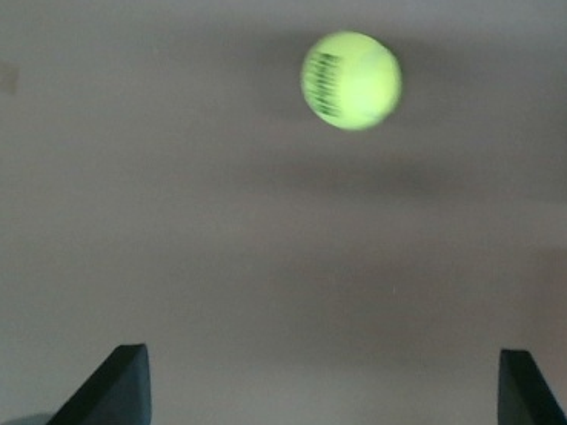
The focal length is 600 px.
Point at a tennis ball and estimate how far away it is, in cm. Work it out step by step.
Location: (351, 74)
Endpoints: (315, 44), (386, 116)
Apparent span = √((386 - 315)² + (116 - 44)²) = 101 px
True span ≈ 7.0 cm
Depth = focal length × true span / apparent span = 600 × 7.0 / 101 = 41.6 cm
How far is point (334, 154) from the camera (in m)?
0.479
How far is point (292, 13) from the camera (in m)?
0.445
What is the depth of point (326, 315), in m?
0.524
